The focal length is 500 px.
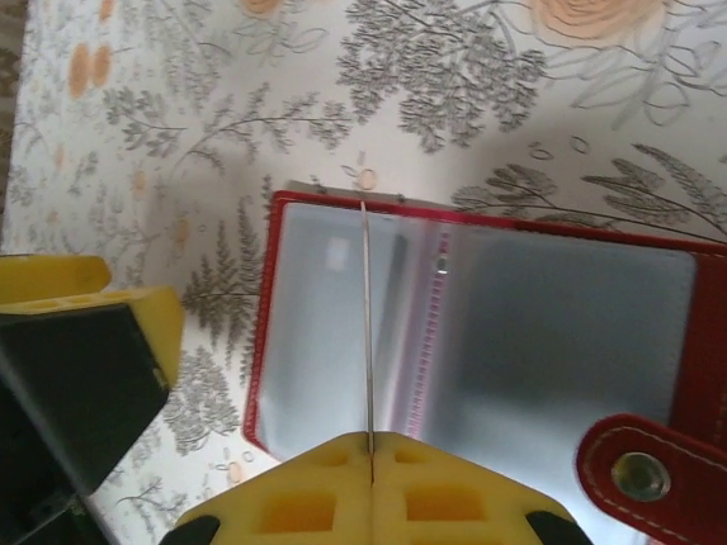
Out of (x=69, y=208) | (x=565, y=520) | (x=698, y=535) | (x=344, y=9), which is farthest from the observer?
(x=69, y=208)

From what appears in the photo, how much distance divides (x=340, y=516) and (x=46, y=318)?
11.1 cm

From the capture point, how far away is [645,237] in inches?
4.54

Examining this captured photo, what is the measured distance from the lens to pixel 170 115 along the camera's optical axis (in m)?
0.266

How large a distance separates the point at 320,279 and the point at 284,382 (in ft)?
0.150

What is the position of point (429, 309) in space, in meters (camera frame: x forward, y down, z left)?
(0.150, 0.011, -0.020)

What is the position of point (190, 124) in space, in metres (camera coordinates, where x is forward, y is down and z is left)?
(0.252, -0.076, 0.088)

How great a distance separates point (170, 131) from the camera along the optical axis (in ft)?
0.871

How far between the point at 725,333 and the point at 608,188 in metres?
0.042

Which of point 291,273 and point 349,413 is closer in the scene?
point 349,413

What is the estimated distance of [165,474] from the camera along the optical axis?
26.2 cm

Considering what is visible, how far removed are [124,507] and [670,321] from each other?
30.7 centimetres

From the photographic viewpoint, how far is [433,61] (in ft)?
0.515

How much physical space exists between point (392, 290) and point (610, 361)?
0.221 ft

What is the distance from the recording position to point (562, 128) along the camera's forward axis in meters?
0.130

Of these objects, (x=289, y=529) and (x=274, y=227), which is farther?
(x=274, y=227)

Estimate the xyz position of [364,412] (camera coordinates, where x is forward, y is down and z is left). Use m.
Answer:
(0.165, 0.047, 0.000)

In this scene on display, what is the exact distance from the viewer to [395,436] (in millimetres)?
88

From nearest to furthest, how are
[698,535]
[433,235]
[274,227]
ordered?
[698,535], [433,235], [274,227]

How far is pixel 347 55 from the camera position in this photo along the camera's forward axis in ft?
0.597

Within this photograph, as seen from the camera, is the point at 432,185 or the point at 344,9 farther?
the point at 344,9

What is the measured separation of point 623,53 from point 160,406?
16.9 centimetres

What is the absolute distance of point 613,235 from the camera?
0.392 feet
